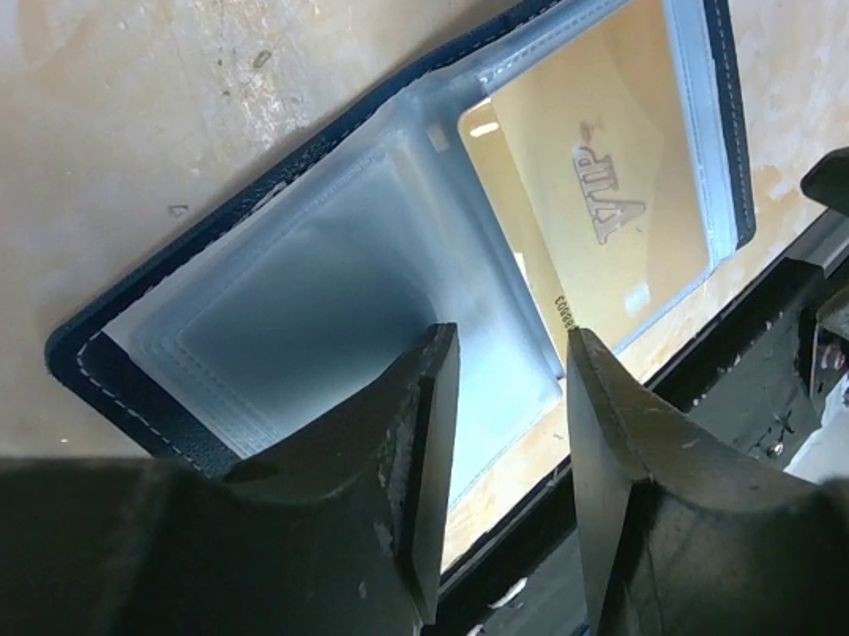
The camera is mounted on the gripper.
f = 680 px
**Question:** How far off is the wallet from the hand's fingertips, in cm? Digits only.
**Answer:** 3.1

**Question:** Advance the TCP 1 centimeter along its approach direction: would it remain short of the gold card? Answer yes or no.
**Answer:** yes

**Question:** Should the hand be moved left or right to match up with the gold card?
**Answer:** right

